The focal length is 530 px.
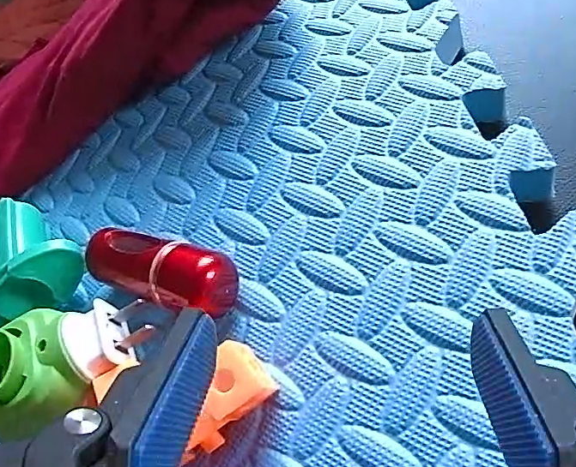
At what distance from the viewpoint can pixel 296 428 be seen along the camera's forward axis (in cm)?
17.0

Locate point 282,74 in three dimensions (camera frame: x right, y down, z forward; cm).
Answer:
(-0.3, -8.0, 25.8)

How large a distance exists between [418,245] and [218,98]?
0.462 ft

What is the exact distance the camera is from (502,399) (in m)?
0.09

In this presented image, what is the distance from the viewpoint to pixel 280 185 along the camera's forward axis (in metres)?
0.22

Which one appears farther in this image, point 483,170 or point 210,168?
point 210,168

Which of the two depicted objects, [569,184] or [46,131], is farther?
[46,131]

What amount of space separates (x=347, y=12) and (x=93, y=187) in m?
0.17

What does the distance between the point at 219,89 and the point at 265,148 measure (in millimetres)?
58

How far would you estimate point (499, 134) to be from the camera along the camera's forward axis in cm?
20.7

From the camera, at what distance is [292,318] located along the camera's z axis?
190mm

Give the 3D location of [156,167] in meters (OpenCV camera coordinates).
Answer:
(-0.067, -0.033, 0.262)

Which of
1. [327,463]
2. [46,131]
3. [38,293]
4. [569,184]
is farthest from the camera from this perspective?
[46,131]

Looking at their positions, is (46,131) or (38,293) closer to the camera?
(38,293)

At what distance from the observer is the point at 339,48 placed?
25.3cm

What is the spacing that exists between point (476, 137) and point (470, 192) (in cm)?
2.6

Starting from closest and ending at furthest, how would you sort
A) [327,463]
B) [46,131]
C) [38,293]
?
1. [327,463]
2. [38,293]
3. [46,131]

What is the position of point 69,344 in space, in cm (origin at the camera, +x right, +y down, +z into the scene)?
(-8.2, 4.3, 18.4)

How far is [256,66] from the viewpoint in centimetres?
27.1

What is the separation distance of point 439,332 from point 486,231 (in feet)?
0.13

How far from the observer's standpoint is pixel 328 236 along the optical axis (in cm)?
20.1

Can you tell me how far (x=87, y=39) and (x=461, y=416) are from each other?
0.26m

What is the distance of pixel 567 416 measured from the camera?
0.249 ft
